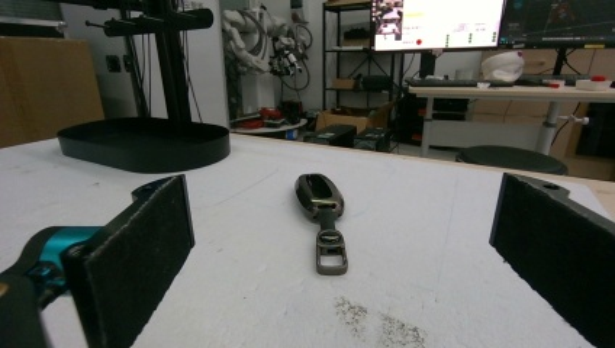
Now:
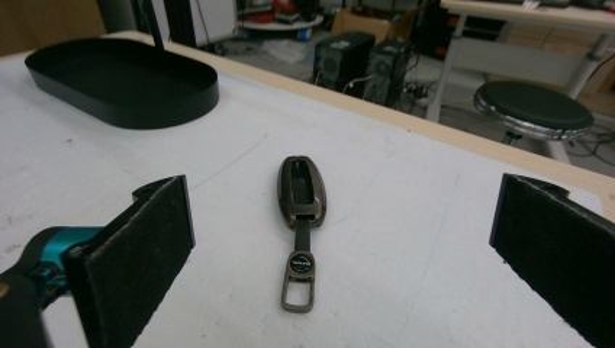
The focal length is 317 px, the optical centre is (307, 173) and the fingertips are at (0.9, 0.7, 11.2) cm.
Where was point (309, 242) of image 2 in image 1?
[334, 225]
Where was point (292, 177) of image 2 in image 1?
[308, 184]
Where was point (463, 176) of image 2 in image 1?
[462, 180]
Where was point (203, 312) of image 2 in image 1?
[242, 282]
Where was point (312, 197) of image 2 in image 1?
[331, 193]
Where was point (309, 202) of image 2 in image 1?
[329, 195]
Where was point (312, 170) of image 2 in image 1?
[326, 180]
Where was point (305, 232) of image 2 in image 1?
[329, 217]
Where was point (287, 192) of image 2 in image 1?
[307, 192]
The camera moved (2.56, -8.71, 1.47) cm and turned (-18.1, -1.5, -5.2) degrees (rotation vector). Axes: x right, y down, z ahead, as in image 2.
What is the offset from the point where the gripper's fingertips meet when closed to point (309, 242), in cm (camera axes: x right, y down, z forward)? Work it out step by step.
Match in image 1: (334, 225)
Lens distortion: small
Corrected for the turn = (334, 225) rotated by (18.1, 1.5, 5.2) degrees = (342, 127)
Shift in y = 127 - 242 = -115 px
Pixels from centre = 127 - 173 = -46 px
Depth = (focal length * move down - pixels from centre * move ahead) / shift = (317 * (-8.71) - (-46) * 1.47) / (-115) = (-2761.07 - (-67.62)) / (-115) = -2693.45 / (-115) = 23.4 cm
Right of the camera = (x - centre x) * depth / focal length = (309 - 307) * 23.4 / 317 = 0.1 cm
Down from the camera = (y - centre y) * depth / focal length = (242 - 173) * 23.4 / 317 = 5.1 cm
From the fingertips = (right, down, depth) - fingertips = (0.1, 5.1, 23.4) - (0.9, 0.7, 11.2) = (-0.8, 4.4, 12.2) cm
Would closing now pinch that exact spot? no
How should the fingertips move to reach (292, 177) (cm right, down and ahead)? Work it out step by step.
Match in image 1: (308, 184)
Lens distortion: small
Corrected for the turn = (308, 184) rotated by (18.1, 1.5, 5.2) degrees = (320, 82)
Shift in y = 82 - 177 = -95 px
Pixels from centre = 82 - 173 = -91 px
Depth = (focal length * move down - pixels from centre * move ahead) / shift = (317 * (-8.71) - (-91) * 1.47) / (-95) = (-2761.07 - (-133.77)) / (-95) = -2627.3 / (-95) = 27.7 cm
Right of the camera = (x - centre x) * depth / focal length = (292 - 307) * 27.7 / 317 = -1.3 cm
Down from the camera = (y - centre y) * depth / focal length = (177 - 173) * 27.7 / 317 = 0.3 cm
From the fingertips = (right, down, depth) - fingertips = (-1.3, 0.3, 27.7) - (0.9, 0.7, 11.2) = (-2.2, -0.4, 16.5) cm
Would closing now pinch that exact spot? no
